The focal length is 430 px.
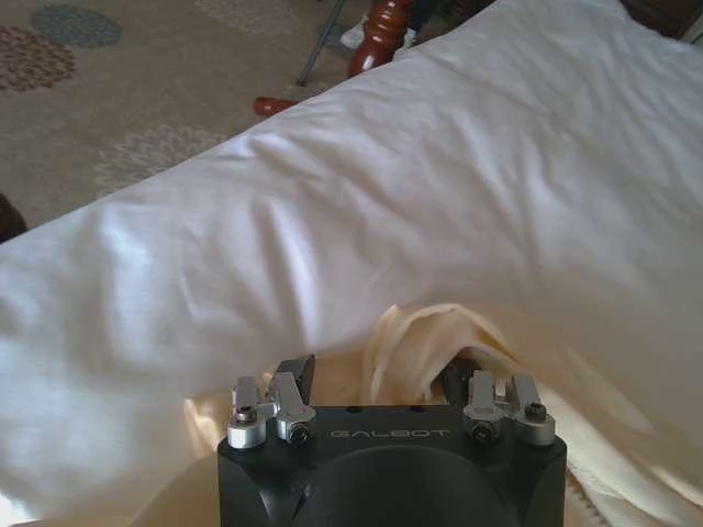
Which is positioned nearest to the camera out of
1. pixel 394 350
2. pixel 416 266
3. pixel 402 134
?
pixel 394 350

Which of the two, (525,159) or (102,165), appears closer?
(525,159)

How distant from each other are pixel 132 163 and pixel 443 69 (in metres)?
0.90

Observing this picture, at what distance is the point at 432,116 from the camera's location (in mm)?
395

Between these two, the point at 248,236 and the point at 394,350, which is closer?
the point at 394,350

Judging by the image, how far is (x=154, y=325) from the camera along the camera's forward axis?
0.20m

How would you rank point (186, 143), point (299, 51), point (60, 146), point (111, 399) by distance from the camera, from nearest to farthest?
point (111, 399) → point (60, 146) → point (186, 143) → point (299, 51)

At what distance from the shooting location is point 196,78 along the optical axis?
1379mm

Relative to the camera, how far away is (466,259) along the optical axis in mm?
308

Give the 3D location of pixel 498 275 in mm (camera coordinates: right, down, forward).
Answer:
(104, 4, 313)

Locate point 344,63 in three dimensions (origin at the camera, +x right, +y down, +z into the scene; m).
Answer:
(-0.038, -0.846, 1.765)

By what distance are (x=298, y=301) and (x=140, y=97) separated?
126.9 cm

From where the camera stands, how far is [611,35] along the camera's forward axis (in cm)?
84.6

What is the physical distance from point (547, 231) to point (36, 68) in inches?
55.40

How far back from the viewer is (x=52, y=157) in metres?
1.02

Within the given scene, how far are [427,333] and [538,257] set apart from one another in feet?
0.56

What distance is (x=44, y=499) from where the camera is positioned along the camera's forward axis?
148 mm

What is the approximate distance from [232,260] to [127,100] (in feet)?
4.04

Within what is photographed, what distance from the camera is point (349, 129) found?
1.161 feet

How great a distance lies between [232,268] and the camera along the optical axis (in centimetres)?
23.2

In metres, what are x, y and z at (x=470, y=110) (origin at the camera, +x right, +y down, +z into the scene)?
(0.114, -0.156, 0.422)

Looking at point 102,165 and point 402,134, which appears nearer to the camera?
point 402,134

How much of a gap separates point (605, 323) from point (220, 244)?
276mm
